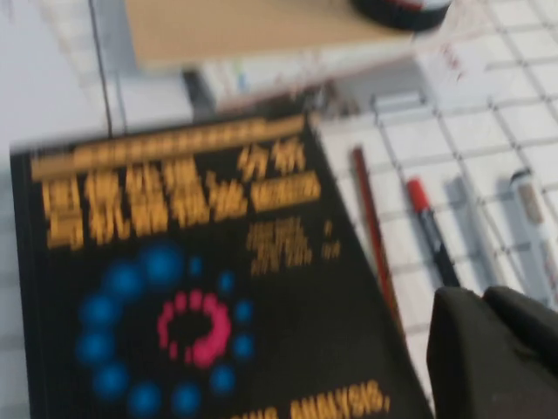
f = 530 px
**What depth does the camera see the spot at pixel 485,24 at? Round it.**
0.44 m

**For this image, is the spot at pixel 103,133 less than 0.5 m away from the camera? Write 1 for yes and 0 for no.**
1

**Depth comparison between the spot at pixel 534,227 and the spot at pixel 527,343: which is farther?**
the spot at pixel 534,227

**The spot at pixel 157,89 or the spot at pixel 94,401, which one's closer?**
the spot at pixel 94,401

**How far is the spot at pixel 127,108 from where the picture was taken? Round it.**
0.36 m

